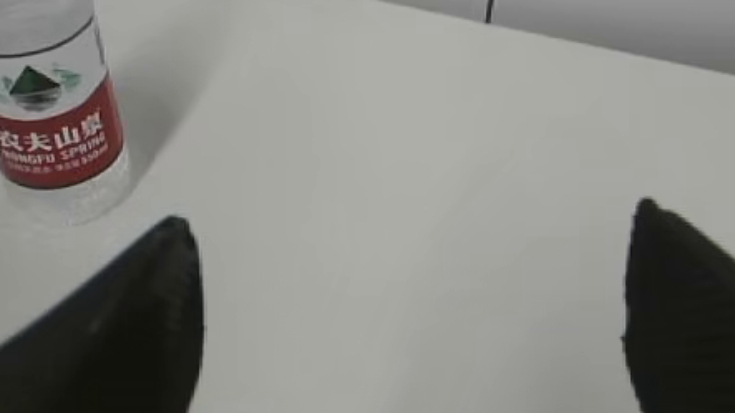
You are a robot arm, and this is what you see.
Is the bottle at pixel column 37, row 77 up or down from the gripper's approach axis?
down
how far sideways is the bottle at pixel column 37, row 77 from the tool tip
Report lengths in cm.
left: 16.7
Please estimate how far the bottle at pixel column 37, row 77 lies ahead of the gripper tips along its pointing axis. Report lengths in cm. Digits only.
24.7
